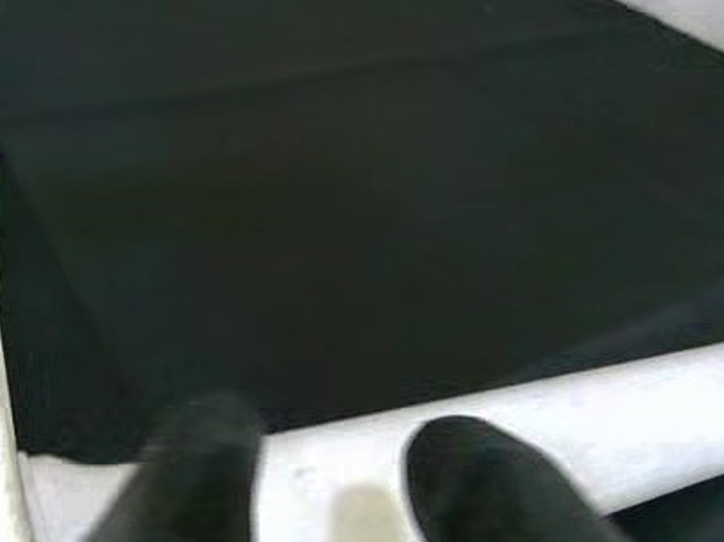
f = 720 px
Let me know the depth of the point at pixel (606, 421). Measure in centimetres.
about 18.2 centimeters
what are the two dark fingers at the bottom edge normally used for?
Gripping and holding objects
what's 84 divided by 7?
12
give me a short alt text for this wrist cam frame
Dark gripper fingertips near a dark, white-edged surface
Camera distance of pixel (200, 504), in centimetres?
about 7.0 centimeters
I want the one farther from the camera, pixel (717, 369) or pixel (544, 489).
pixel (717, 369)
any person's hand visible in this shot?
No, there's no hand in view.
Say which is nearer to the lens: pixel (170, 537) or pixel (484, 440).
pixel (170, 537)
